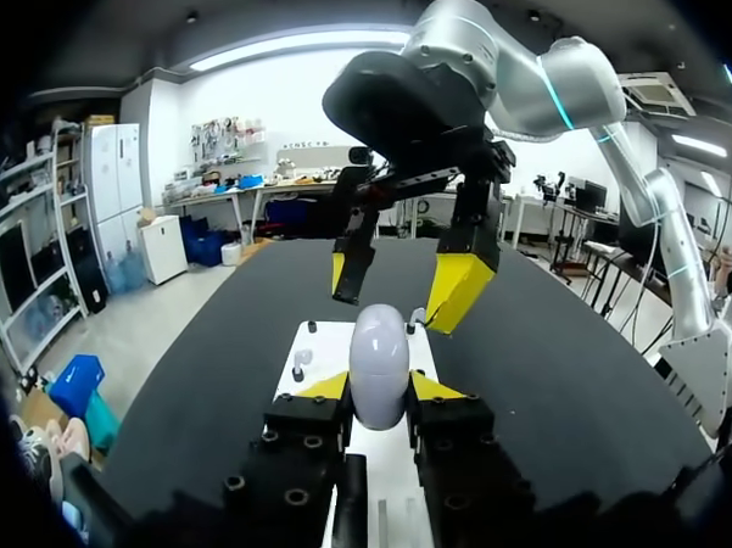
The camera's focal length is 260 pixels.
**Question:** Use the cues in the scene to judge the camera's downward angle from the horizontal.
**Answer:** Around 26°.

